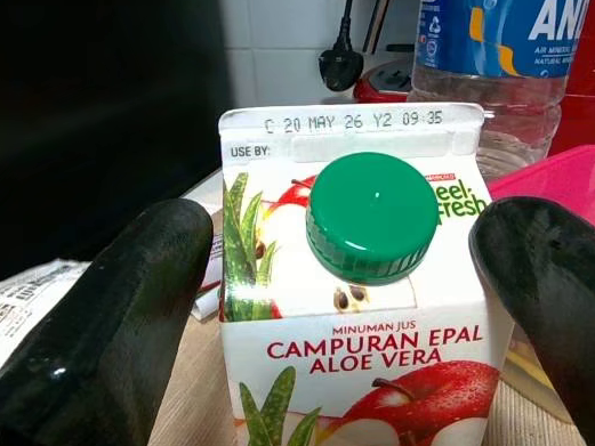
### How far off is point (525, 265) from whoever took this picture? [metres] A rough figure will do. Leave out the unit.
0.08

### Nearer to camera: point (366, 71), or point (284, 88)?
point (366, 71)

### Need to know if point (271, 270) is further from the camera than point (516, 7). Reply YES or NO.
NO

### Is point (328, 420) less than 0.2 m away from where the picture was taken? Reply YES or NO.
YES

